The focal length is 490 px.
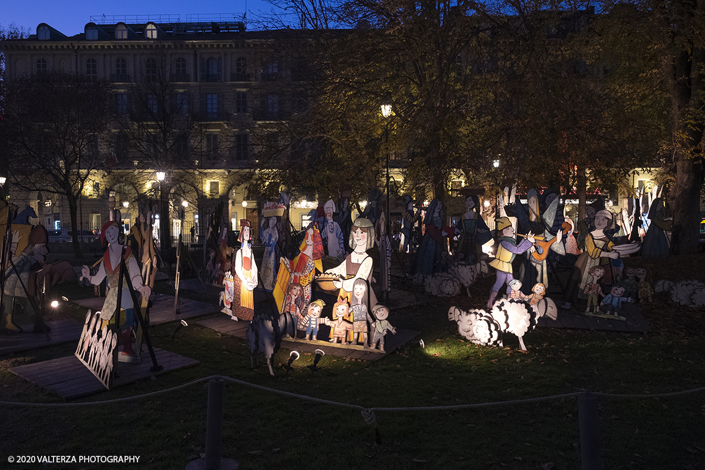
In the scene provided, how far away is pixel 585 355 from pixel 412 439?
169 inches

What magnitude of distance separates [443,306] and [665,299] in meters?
5.20

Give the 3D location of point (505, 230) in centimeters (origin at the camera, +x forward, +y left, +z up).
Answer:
(925, -290, 9)

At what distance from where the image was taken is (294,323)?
8.31 metres

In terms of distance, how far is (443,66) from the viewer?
15016 millimetres

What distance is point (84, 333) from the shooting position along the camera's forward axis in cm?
732

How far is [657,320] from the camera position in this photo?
10.1 metres

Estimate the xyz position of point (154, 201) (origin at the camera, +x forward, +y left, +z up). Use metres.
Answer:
(11.38, 4.62, 0.77)

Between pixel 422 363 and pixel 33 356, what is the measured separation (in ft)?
20.7

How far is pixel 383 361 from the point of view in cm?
763

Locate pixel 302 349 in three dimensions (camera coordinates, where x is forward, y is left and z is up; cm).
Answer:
(813, 83, -190)

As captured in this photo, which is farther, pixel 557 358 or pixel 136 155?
pixel 136 155

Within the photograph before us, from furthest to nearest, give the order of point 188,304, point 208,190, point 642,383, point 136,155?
point 208,190, point 136,155, point 188,304, point 642,383

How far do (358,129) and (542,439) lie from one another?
1305 centimetres

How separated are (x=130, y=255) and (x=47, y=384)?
2.04 metres

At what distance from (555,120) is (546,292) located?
13.8 ft

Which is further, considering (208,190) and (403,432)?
(208,190)

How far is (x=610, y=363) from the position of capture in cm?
745

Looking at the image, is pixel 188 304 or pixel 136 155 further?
pixel 136 155

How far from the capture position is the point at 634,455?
4680 mm

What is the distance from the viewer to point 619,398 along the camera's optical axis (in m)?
6.08

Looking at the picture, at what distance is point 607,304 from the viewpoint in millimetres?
9969

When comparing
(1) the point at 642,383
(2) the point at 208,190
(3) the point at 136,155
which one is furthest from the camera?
(2) the point at 208,190
